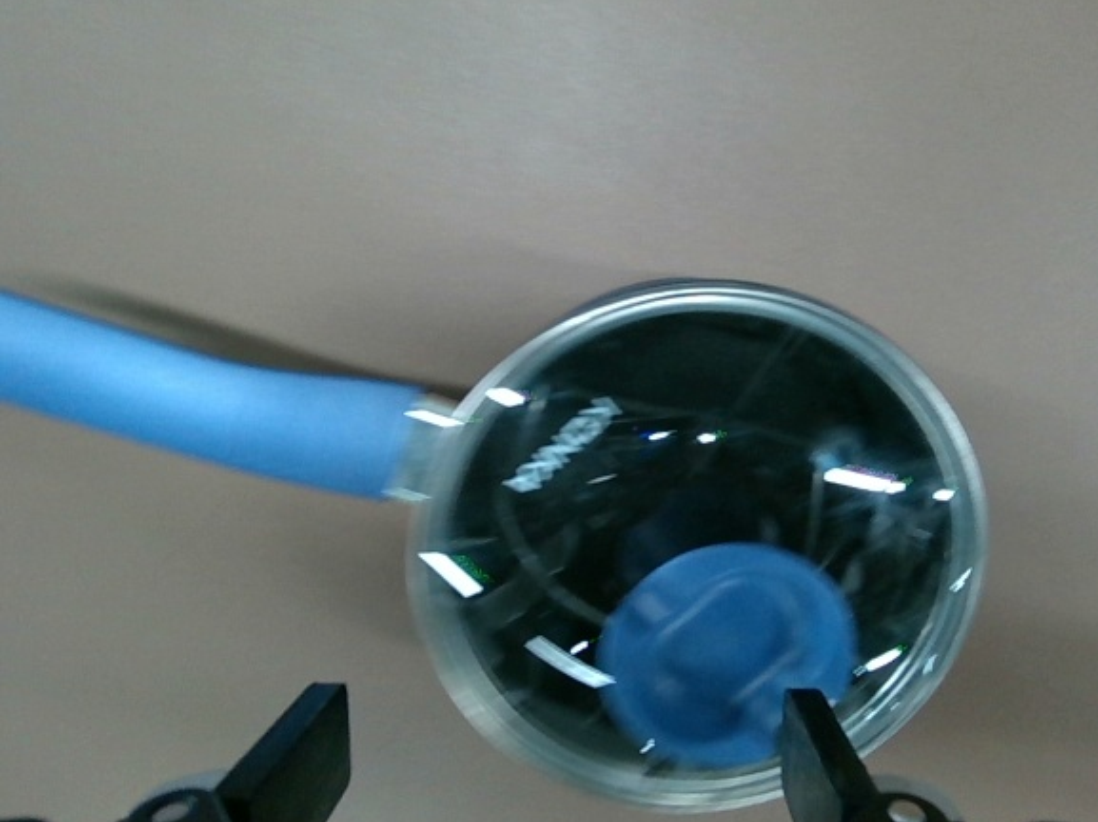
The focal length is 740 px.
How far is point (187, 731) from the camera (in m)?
0.33
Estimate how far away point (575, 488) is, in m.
0.23
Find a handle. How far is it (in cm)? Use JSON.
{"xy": [307, 429], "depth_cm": 21.5}
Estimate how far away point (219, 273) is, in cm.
28.0
